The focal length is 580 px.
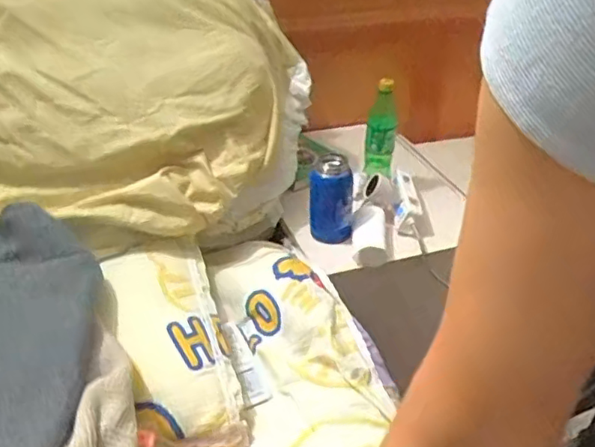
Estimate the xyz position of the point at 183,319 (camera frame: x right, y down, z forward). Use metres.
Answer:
(-0.168, 0.143, 0.861)

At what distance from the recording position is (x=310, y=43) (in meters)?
1.172

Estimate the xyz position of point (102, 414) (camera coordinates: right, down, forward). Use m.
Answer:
(-0.224, 0.219, 0.667)

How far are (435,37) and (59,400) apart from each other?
1217mm

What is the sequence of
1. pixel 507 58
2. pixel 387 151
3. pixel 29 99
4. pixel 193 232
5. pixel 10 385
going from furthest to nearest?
1. pixel 387 151
2. pixel 193 232
3. pixel 29 99
4. pixel 10 385
5. pixel 507 58

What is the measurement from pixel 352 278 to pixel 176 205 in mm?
323

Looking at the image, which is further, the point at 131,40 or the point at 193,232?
the point at 193,232

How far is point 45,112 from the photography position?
2.851 feet

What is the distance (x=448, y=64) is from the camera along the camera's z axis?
1.565 m

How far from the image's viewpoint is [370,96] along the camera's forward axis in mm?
1398

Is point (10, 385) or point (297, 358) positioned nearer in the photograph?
point (10, 385)

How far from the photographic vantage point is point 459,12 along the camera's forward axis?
4.642 ft

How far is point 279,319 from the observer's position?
94.3cm

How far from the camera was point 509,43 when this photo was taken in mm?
213

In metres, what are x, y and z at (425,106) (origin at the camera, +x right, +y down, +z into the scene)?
(0.351, -0.320, 1.595)

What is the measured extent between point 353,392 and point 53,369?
422 millimetres

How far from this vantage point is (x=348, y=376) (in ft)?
2.914

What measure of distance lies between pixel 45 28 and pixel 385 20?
736 mm

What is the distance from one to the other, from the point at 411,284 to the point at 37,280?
0.593 meters

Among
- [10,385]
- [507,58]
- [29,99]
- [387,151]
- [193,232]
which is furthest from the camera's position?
[387,151]

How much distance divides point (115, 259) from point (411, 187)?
58.0cm

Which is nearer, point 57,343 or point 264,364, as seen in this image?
point 57,343

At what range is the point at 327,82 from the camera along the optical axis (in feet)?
3.911
